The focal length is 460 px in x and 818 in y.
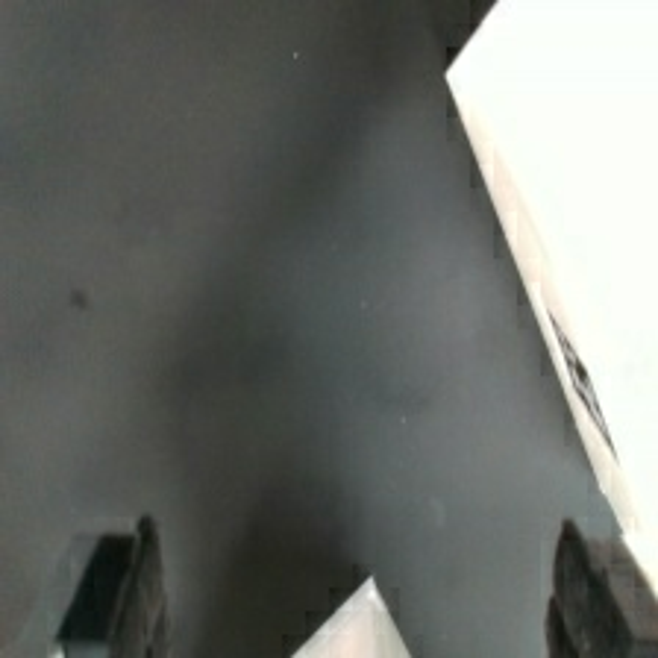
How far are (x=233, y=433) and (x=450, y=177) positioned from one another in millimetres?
80

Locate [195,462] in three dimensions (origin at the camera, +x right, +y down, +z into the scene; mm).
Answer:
(-44, 25, 149)

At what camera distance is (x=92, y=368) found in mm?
139

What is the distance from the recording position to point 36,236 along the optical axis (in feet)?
0.42

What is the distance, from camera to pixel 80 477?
0.15 m

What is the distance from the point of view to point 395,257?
137 mm

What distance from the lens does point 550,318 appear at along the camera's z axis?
12.7 cm

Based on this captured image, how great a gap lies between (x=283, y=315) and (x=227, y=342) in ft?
0.06

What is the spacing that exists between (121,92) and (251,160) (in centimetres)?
3.4

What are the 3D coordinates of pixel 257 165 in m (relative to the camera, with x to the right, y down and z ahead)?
(-0.021, -0.024, 0.127)

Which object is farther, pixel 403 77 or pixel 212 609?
pixel 212 609

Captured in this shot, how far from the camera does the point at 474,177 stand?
0.436ft

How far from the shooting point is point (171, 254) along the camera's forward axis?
132mm

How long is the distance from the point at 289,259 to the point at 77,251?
58 millimetres

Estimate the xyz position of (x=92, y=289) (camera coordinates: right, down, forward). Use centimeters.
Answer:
(-6.9, -0.6, 13.2)

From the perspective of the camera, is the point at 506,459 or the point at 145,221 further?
the point at 506,459

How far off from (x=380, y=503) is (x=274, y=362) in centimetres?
4.7

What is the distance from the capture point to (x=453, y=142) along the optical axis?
130 mm

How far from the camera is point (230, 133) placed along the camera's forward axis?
0.12m

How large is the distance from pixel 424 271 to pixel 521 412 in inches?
1.81

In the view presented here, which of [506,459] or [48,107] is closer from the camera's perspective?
[48,107]
